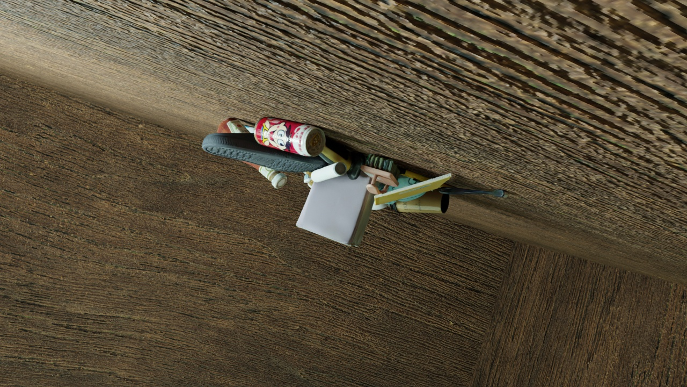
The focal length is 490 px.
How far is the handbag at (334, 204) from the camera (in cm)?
111.2
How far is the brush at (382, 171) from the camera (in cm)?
100.6
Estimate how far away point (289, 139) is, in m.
0.843
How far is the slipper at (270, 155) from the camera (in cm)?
98.1
